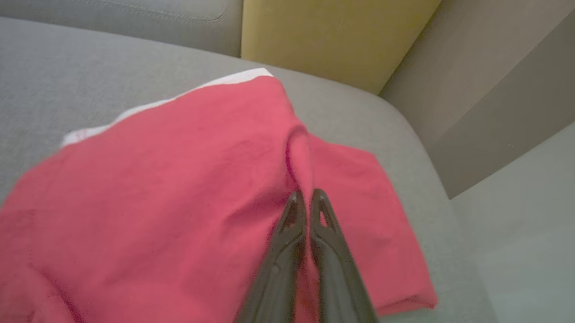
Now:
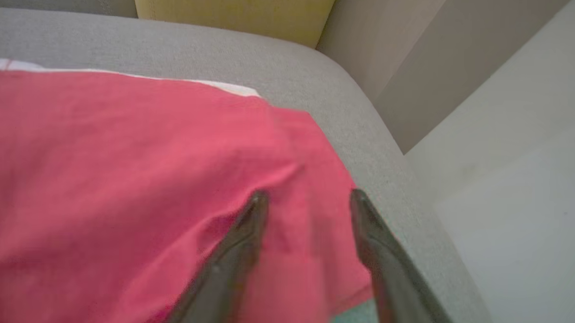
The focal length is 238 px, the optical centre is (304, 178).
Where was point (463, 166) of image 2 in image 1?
[509, 221]
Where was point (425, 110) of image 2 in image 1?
[477, 161]
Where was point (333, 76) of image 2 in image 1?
[395, 123]
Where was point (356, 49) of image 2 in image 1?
[418, 100]
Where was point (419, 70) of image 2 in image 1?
[475, 127]
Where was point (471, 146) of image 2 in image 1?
[520, 203]
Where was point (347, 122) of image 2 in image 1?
[403, 165]
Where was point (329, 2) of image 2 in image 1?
[400, 58]
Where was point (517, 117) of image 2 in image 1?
[571, 183]
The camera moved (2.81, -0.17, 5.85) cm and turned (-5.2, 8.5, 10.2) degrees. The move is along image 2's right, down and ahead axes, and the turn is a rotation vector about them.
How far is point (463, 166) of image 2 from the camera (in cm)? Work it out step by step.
Match in image 1: (509, 221)
Lens distortion: small
Without the rotation = (509, 221) rotated by (5.2, -8.5, -10.2) degrees = (455, 166)
Shift in x = 455 - 463 = -8 px, too small to triangulate
Depth by eye ≈ 52.5 cm
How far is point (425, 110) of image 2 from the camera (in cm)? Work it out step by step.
Match in image 1: (477, 161)
Lens distortion: small
Without the rotation = (477, 161) rotated by (5.2, -8.5, -10.2) degrees = (423, 116)
Shift in y = 116 - 110 = 6 px, too small to triangulate
Depth by eye ≈ 47.0 cm
